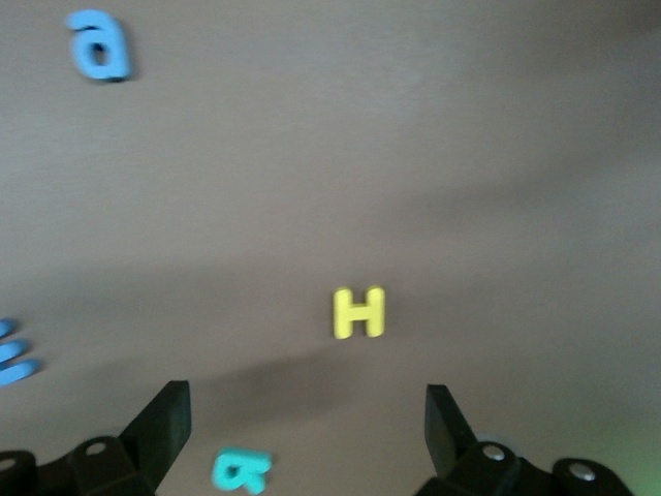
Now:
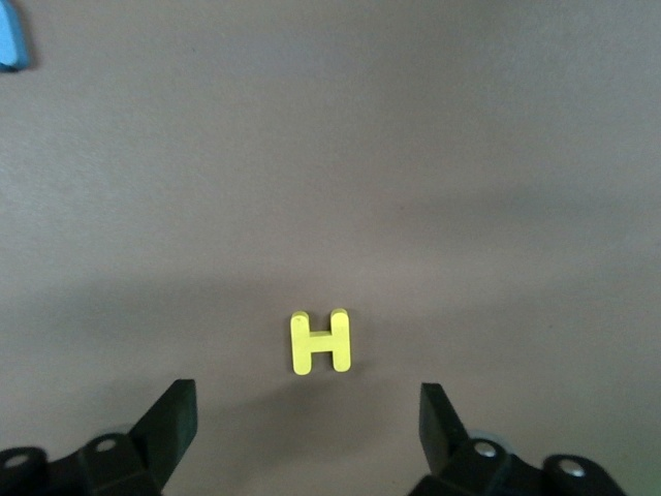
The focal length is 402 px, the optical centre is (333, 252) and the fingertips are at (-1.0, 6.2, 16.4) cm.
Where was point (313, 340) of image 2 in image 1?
[352, 310]
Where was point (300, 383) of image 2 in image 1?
[339, 346]
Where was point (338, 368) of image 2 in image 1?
[373, 333]
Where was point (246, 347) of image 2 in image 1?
[295, 316]
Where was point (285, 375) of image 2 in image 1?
[327, 339]
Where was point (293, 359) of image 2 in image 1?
[334, 326]
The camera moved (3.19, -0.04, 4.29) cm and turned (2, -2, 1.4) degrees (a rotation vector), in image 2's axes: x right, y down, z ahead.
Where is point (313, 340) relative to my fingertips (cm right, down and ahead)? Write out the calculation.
Match in image 1: (352, 310)
Lens distortion: small
With the camera's turn undone = (352, 310) rotated by (-2, 2, -1.4) degrees = (368, 324)
Disparity in x = 368 - 313 = 55 px
Pixels from centre = 368 - 333 = 35 px
Depth = (focal length × move right - pixels from centre × move ahead) / disparity = (402 × 3.19 - 35 × 4.29) / 55 = (1282.38 - 150.15) / 55 = 1132.23 / 55 = 20.6 cm
Right of the camera = (x - centre x) × depth / focal length = (313 - 333) × 20.6 / 402 = -1.0 cm
Down from the camera = (y - centre y) × depth / focal length = (340 - 252) × 20.6 / 402 = 4.5 cm
From the fingertips = (right, down, depth) - fingertips = (-1.0, 4.5, 20.6) - (-1.0, 6.2, 16.4) = (0.0, -1.7, 4.2) cm
If I closed now, would that point be between the fingertips? no
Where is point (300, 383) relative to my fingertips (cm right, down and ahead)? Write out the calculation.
Match in image 1: (339, 346)
Lens distortion: small
With the camera's turn undone = (339, 346) rotated by (-2, 2, -1.4) degrees = (356, 361)
Disparity in x = 356 - 300 = 56 px
Pixels from centre = 356 - 333 = 23 px
Depth = (focal length × move right - pixels from centre × move ahead) / disparity = (402 × 3.19 - 23 × 4.29) / 56 = (1282.38 - 98.67) / 56 = 1183.71 / 56 = 21.1 cm
Right of the camera = (x - centre x) × depth / focal length = (300 - 333) × 21.1 / 402 = -1.7 cm
Down from the camera = (y - centre y) × depth / focal length = (383 - 252) × 21.1 / 402 = 6.9 cm
From the fingertips = (right, down, depth) - fingertips = (-1.7, 6.9, 21.1) - (-1.0, 6.2, 16.4) = (-0.7, 0.7, 4.7) cm
If I closed now, would that point be between the fingertips? no
